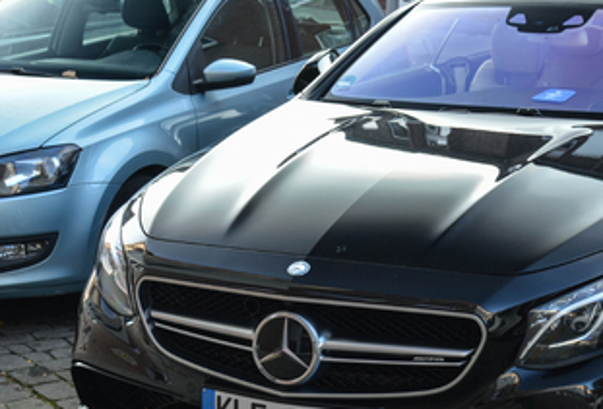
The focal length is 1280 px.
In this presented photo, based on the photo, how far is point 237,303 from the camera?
3624 millimetres

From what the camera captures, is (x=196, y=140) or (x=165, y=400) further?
(x=196, y=140)

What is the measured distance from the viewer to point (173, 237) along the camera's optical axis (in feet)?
12.7

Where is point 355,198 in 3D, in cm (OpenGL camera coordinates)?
(17, 2, -390)

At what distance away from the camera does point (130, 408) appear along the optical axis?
3911 millimetres

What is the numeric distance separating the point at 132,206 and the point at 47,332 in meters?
1.84

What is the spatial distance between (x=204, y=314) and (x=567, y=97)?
1.80m

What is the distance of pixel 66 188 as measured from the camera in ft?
18.9

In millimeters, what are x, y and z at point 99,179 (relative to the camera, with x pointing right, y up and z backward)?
(-923, 115, -5875)

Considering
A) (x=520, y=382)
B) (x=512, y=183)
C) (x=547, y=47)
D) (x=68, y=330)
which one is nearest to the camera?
(x=520, y=382)

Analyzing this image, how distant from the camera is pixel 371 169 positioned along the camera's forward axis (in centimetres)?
413

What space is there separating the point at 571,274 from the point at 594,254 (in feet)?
0.37

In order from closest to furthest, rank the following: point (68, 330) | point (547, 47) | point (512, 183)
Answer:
point (512, 183) → point (547, 47) → point (68, 330)

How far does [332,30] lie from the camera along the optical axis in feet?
26.0

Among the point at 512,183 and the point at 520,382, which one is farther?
the point at 512,183

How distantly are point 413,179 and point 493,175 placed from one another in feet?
0.82

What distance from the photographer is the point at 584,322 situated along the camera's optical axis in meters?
3.38

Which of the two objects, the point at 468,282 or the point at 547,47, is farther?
the point at 547,47

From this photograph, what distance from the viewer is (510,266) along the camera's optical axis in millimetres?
3448

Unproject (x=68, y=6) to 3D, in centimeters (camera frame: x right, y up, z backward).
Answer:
(-130, 111, -718)

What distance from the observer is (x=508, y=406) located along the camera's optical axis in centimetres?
332

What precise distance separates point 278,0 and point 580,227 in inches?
163

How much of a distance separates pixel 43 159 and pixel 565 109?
2.39 metres
